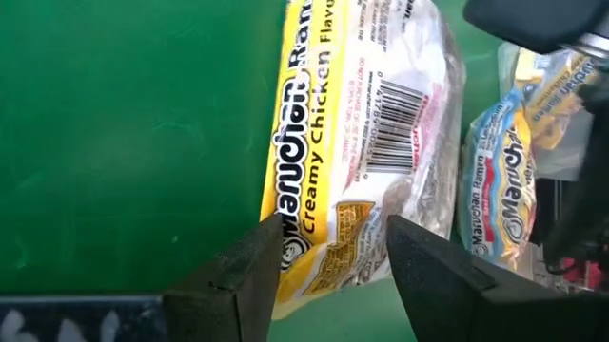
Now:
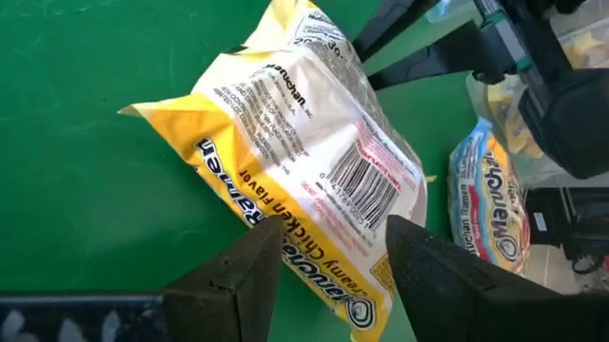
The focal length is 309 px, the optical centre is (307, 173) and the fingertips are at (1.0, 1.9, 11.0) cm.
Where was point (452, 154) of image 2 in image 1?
[473, 122]
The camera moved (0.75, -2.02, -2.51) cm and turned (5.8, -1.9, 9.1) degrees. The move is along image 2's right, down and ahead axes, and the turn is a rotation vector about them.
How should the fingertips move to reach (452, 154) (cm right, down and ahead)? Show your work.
In image 1: (473, 122)
Lens distortion: small
Without the rotation = (473, 122) rotated by (-5.8, 1.9, -9.1) degrees = (476, 127)
Parallax in y = 127 - 154 = -27 px
Pixels from centre = 127 - 173 = -46 px
Depth = (focal length · move down - pixels from centre · move ahead) / parallax = (309 · (-2.02) - (-46) · (-2.51)) / (-27) = (-624.18 - 115.46) / (-27) = -739.64 / (-27) = 27.4 cm
Right of the camera = (x - centre x) · depth / focal length = (452 - 307) · 27.4 / 309 = 12.9 cm
Down from the camera = (y - centre y) · depth / focal length = (154 - 173) · 27.4 / 309 = -1.7 cm
Offset = (right, down, depth) - fingertips = (12.9, -1.7, 27.4) - (1.0, 1.9, 11.0) = (11.9, -3.6, 16.4) cm
If I closed now, would that point be between the fingertips? no
